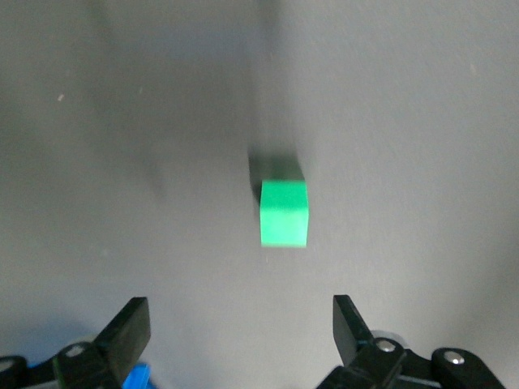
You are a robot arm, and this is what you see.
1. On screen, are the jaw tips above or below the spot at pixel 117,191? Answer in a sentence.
In the picture, the jaw tips are below the spot at pixel 117,191.
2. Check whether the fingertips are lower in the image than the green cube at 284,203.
Yes.
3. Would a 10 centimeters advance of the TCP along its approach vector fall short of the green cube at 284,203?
no
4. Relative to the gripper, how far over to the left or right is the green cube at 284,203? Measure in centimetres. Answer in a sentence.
For the fingers to line up with the green cube at 284,203, the hand should shift 2.6 centimeters right.
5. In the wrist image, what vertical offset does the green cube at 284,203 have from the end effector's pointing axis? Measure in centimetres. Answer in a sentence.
The gripper-frame vertical offset from the gripper line to the green cube at 284,203 comes out to 5.3 centimeters up.
